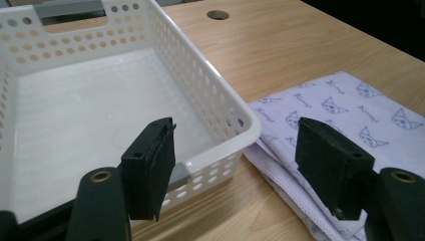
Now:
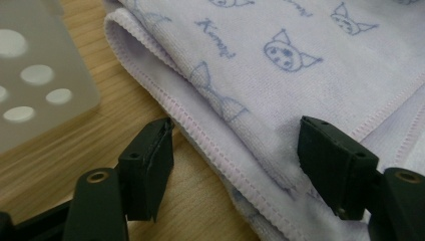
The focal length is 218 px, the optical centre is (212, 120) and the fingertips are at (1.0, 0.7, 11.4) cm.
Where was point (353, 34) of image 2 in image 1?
[373, 147]
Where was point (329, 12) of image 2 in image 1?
[357, 132]
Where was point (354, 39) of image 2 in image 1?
[374, 150]
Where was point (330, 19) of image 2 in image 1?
[358, 137]
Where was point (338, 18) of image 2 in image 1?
[363, 136]
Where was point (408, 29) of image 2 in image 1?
[408, 146]
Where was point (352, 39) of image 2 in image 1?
[372, 150]
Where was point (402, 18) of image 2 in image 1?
[405, 139]
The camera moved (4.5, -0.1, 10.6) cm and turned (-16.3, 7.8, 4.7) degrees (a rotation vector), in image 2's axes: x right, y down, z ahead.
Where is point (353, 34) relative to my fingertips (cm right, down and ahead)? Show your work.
Same point in image 1: (373, 147)
Lens distortion: small
Corrected for the turn = (373, 147) rotated by (16.3, -7.8, -4.7) degrees = (332, 74)
Shift in y = 74 − 34 = 40 px
Pixels from centre = 74 − 120 = -46 px
Depth = (focal length × move down − pixels from centre × move ahead) / shift = (218 × (-0.1) − (-46) × 10.6) / 40 = (-21.8 − (-487.6)) / 40 = 465.8 / 40 = 11.6 cm
Right of the camera = (x − centre x) × depth / focal length = (353 − 212) × 11.6 / 218 = 7.5 cm
Down from the camera = (y − centre y) × depth / focal length = (34 − 120) × 11.6 / 218 = -4.6 cm
From the fingertips = (right, down, depth) − fingertips = (7.5, -4.6, 11.6) − (1.0, 0.7, 11.4) = (6.5, -5.3, 0.2) cm
Between the fingers? no
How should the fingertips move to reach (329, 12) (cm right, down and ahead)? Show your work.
Same point in image 1: (357, 132)
Lens distortion: small
Corrected for the turn = (357, 132) rotated by (16.3, -7.8, -4.7) degrees = (319, 60)
Shift in y = 60 − 12 = 48 px
Pixels from centre = 60 − 120 = -60 px
Depth = (focal length × move down − pixels from centre × move ahead) / shift = (218 × (-0.1) − (-60) × 10.6) / 48 = (-21.8 − (-636)) / 48 = 614.2 / 48 = 12.8 cm
Right of the camera = (x − centre x) × depth / focal length = (329 − 212) × 12.8 / 218 = 6.9 cm
Down from the camera = (y − centre y) × depth / focal length = (12 − 120) × 12.8 / 218 = -6.3 cm
From the fingertips = (right, down, depth) − fingertips = (6.9, -6.3, 12.8) − (1.0, 0.7, 11.4) = (5.9, -7.0, 1.4) cm
Between the fingers? no
